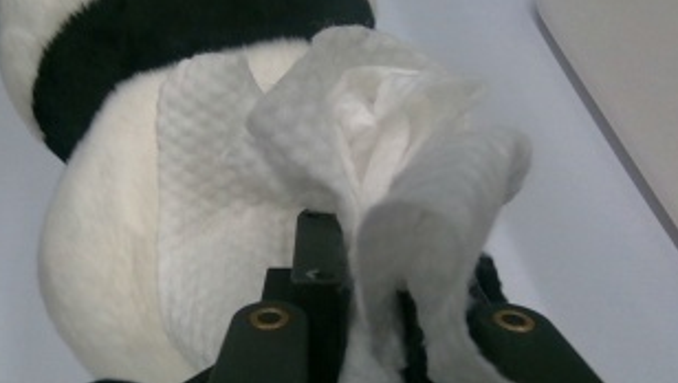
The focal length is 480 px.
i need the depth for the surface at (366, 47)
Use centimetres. Approximately 10.7 cm
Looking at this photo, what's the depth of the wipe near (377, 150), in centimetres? Approximately 9.3 cm
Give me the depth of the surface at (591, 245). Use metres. Approximately 0.243 m
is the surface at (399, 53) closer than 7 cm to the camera Nope
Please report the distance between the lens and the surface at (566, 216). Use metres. Approximately 0.250 m
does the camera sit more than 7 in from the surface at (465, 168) Nope
